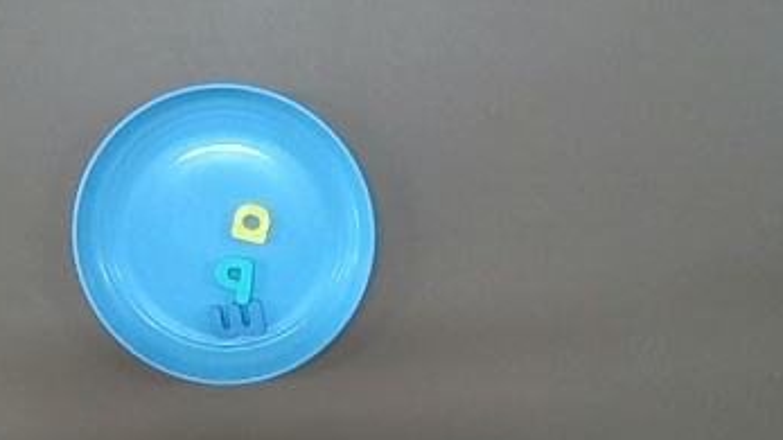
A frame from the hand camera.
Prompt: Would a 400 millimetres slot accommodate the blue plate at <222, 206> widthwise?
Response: Yes.

